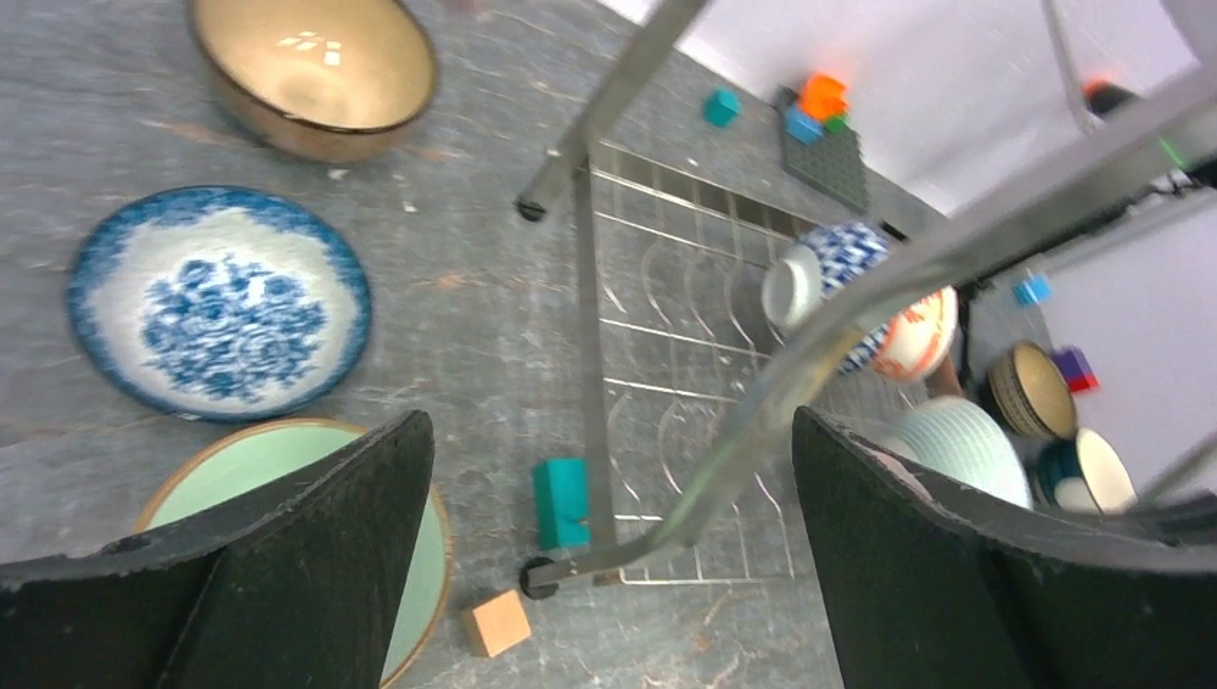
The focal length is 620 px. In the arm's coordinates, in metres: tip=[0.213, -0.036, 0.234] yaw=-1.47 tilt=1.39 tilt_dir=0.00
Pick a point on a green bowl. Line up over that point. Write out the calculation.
Green bowl: at (271, 448)
Going straight down, the gripper lands at: (393, 555)
Gap right in the image ≈ -0.068 m
Gap up in the image ≈ 0.031 m
Image right, in the arm's axes = (cos(yaw), sin(yaw)) = (cos(-1.47), sin(-1.47)) = (0.101, -0.995)
Image up, in the arm's axes = (-sin(yaw), cos(yaw)) = (0.995, 0.101)
Move = gap right × image right + gap up × image up = -0.068 × (0.101, -0.995) + 0.031 × (0.995, 0.101) = (0.024, 0.071) m
Goal = tip + move = (0.213, -0.036) + (0.024, 0.071) = (0.237, 0.035) m
Distance to move = √(0.024² + 0.071²) = 0.075 m
Lined up to begin with (within 0.02 m)? 0.075 ≥ 0.02, so no
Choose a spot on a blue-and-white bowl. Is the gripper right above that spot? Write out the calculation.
Blue-and-white bowl: at (221, 294)
Going straight down, the gripper lands at: (393, 555)
Gap right in the image ≈ -0.109 m
Gap up in the image ≈ 0.119 m
Image right, in the arm's axes = (cos(yaw), sin(yaw)) = (cos(-1.47), sin(-1.47)) = (0.101, -0.995)
Image up, in the arm's axes = (-sin(yaw), cos(yaw)) = (0.995, 0.101)
Move = gap right × image right + gap up × image up = -0.109 × (0.101, -0.995) + 0.119 × (0.995, 0.101) = (0.107, 0.120) m
Goal = tip + move = (0.213, -0.036) + (0.107, 0.120) = (0.320, 0.084) m
Distance to move = √(0.107² + 0.120²) = 0.161 m
Lined up (within 0.02 m)? 0.161 ≥ 0.02, so no
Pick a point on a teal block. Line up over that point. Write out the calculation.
Teal block: at (560, 474)
Going straight down, the gripper lands at: (393, 555)
Gap right in the image ≈ 0.084 m
Gap up in the image ≈ 0.050 m
Image right, in the arm's axes = (cos(yaw), sin(yaw)) = (cos(-1.47), sin(-1.47)) = (0.101, -0.995)
Image up, in the arm's axes = (-sin(yaw), cos(yaw)) = (0.995, 0.101)
Move = gap right × image right + gap up × image up = 0.084 × (0.101, -0.995) + 0.050 × (0.995, 0.101) = (0.058, -0.079) m
Goal = tip + move = (0.213, -0.036) + (0.058, -0.079) = (0.271, -0.115) m
Distance to move = √(0.058² + (-0.079)²) = 0.098 m
Lined up to begin with (within 0.02 m)? 0.098 ≥ 0.02, so no
